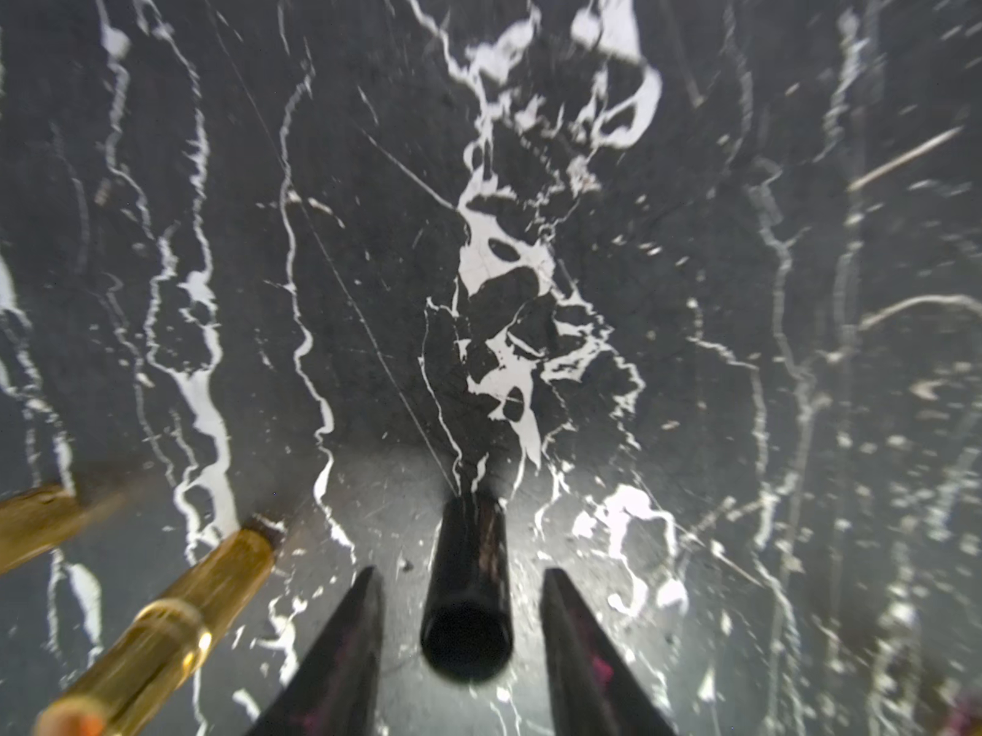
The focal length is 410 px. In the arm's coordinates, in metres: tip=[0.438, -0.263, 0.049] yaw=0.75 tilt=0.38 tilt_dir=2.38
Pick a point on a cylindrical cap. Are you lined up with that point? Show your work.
Cylindrical cap: pixel (467, 594)
Spot straight below the gripper: (467, 592)
Error right in the picture ≈ 0.000 m
Error up in the picture ≈ 0.004 m
Picture right, in the arm's axes = (cos(yaw), sin(yaw)) = (cos(0.75), sin(0.75)) = (0.732, 0.682)
Picture up, in the arm's axes = (-sin(yaw), cos(yaw)) = (-0.682, 0.732)
Move = error right × picture right + error up × picture up = 0.000 × (0.732, 0.682) + 0.004 × (-0.682, 0.732) = (-0.003, 0.003) m
Goal = tip + move = (0.438, -0.263) + (-0.003, 0.003) = (0.435, -0.260) m
Length of the move = √((-0.003)² + 0.003²) = 0.004 m
Lined up (within 0.02 m)? 0.004 < 0.02, so yes
